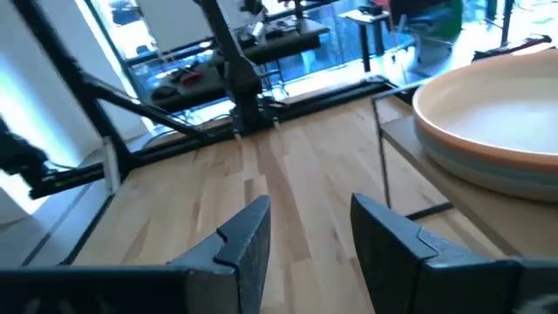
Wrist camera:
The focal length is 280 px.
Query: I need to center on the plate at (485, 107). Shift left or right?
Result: right
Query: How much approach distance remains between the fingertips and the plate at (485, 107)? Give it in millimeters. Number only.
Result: 199
